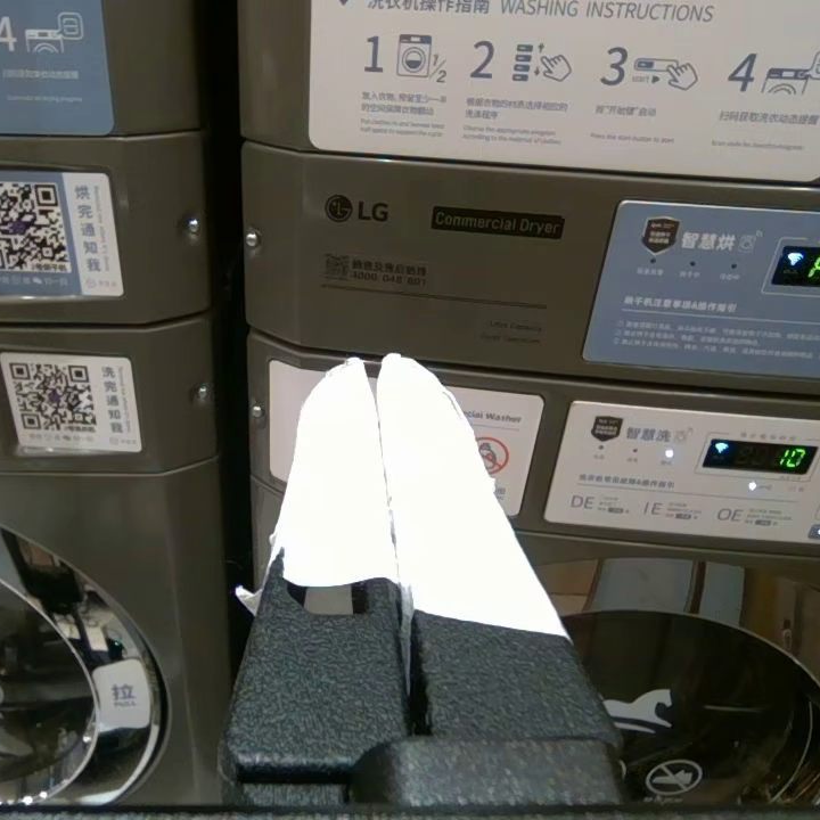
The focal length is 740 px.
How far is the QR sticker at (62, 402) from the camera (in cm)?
57.9
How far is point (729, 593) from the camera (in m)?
0.576
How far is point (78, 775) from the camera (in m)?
0.811
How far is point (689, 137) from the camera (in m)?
0.398
